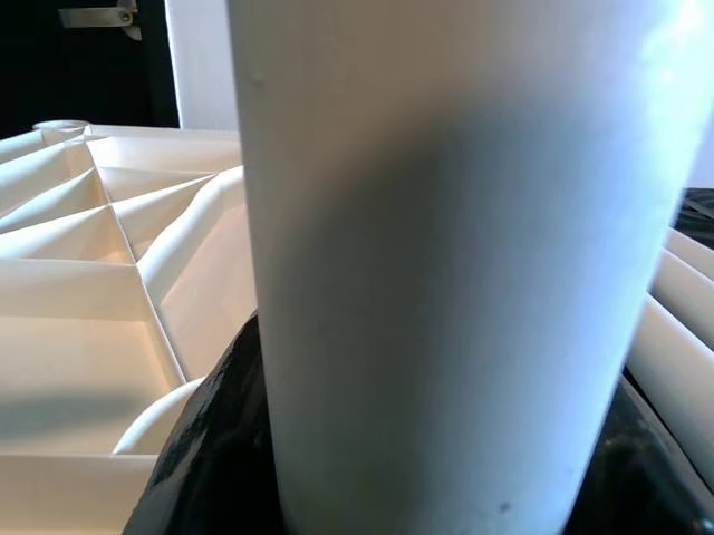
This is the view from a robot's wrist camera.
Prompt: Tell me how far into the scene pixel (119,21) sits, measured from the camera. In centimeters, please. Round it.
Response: 65

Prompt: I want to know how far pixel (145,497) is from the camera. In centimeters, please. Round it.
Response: 6

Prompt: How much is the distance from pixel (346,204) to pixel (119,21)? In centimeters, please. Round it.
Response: 77

